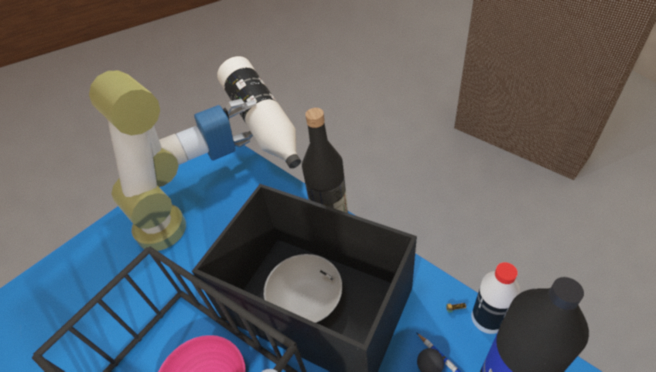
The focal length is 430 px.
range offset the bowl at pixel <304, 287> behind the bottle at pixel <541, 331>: 34.9cm
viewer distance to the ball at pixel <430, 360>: 68.2cm
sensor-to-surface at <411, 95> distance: 264.1cm
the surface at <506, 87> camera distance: 202.0cm
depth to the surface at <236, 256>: 78.4cm
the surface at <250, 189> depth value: 102.4cm
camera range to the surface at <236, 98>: 99.3cm
